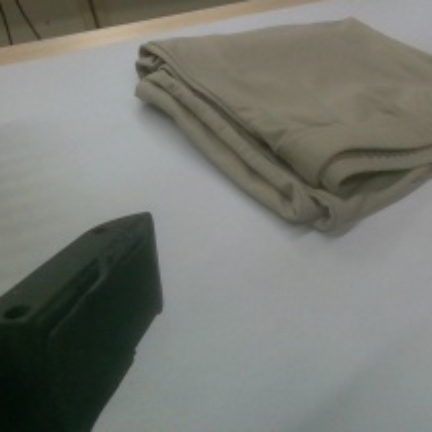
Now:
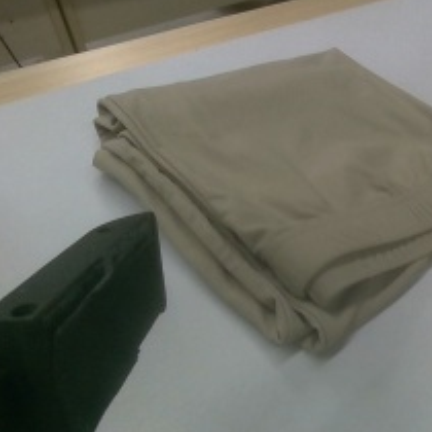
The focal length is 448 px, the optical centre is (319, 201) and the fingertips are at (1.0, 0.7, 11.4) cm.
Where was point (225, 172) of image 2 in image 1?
[251, 96]
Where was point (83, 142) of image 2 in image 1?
[122, 83]
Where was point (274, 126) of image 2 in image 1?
[295, 68]
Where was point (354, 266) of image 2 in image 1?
[362, 161]
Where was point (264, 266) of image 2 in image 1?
[283, 163]
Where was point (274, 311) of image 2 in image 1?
[291, 196]
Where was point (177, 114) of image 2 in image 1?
[211, 54]
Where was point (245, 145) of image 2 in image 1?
[269, 79]
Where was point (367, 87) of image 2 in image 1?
[378, 43]
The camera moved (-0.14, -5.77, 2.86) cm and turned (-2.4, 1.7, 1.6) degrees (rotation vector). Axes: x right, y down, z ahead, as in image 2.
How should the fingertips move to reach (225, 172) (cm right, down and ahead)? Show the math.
In image 1: (251, 96)
Lens distortion: small
Corrected for the turn = (251, 96) rotated by (2.4, -1.7, -1.6) degrees = (233, 78)
Shift in y = 78 − 172 = -94 px
Pixels from centre = 78 − 201 = -123 px
Depth = (focal length × move down − pixels from centre × move ahead) / shift = (448 × (-5.77) − (-123) × 2.86) / (-94) = (-2584.96 − (-351.78)) / (-94) = -2233.18 / (-94) = 23.8 cm
Right of the camera = (x − centre x) × depth / focal length = (225 − 319) × 23.8 / 448 = -5.0 cm
Down from the camera = (y − centre y) × depth / focal length = (172 − 201) × 23.8 / 448 = -1.5 cm
From the fingertips = (right, down, depth) − fingertips = (-5.0, -1.5, 23.8) − (1.0, 0.7, 11.4) = (-6.0, -2.2, 12.4) cm
Between the fingers? no
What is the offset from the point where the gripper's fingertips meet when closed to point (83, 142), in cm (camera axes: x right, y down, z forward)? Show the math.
In image 1: (122, 83)
Lens distortion: small
Corrected for the turn = (122, 83) rotated by (2.4, -1.7, -1.6) degrees = (100, 67)
Shift in y = 67 − 142 = -75 px
Pixels from centre = 67 − 201 = -134 px
Depth = (focal length × move down − pixels from centre × move ahead) / shift = (448 × (-5.77) − (-134) × 2.86) / (-75) = (-2584.96 − (-383.24)) / (-75) = -2201.72 / (-75) = 29.4 cm
Right of the camera ≈ -15.7 cm
Down from the camera ≈ -3.9 cm
From the fingertips = (right, down, depth) − fingertips = (-15.7, -3.9, 29.4) − (1.0, 0.7, 11.4) = (-16.7, -4.6, 18.0) cm
Between the fingers? no
